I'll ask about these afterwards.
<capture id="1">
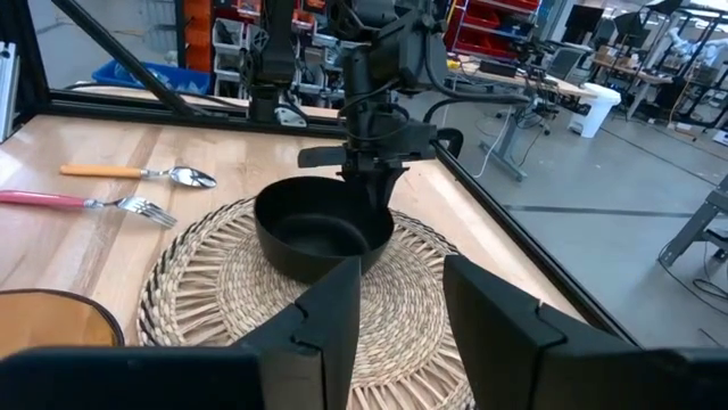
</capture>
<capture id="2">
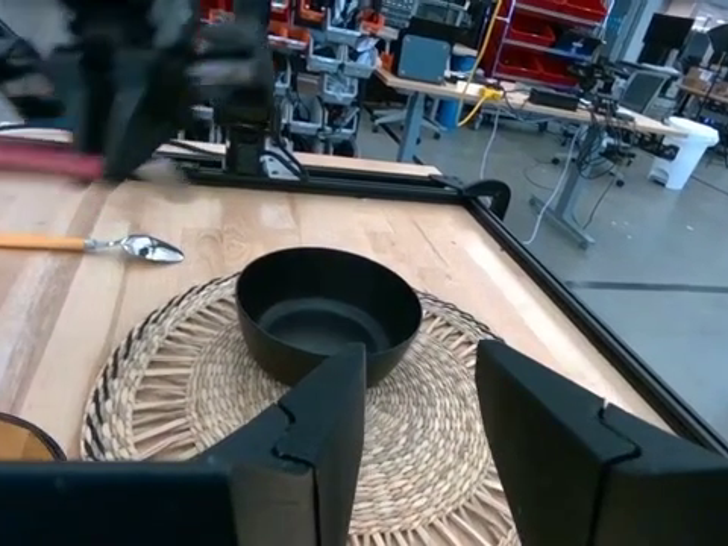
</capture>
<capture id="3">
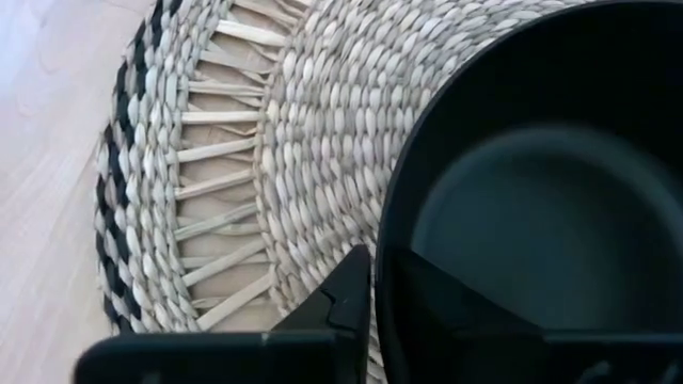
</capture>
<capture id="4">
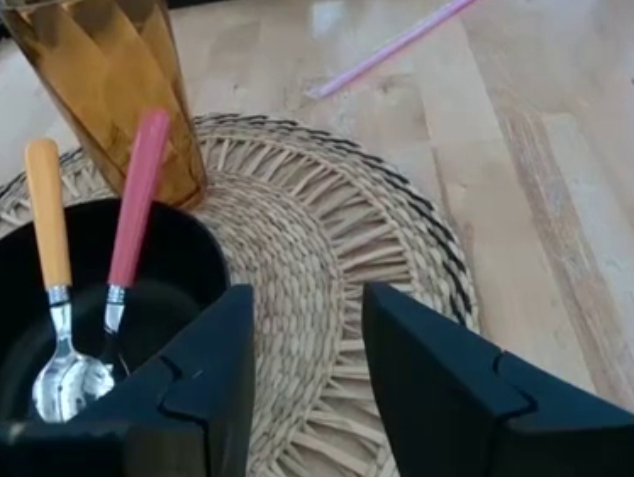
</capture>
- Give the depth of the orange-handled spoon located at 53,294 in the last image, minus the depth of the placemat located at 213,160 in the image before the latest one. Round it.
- 5 in
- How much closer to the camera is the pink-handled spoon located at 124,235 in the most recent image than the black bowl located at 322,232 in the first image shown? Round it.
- 8 in
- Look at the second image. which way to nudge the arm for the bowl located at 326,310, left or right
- left
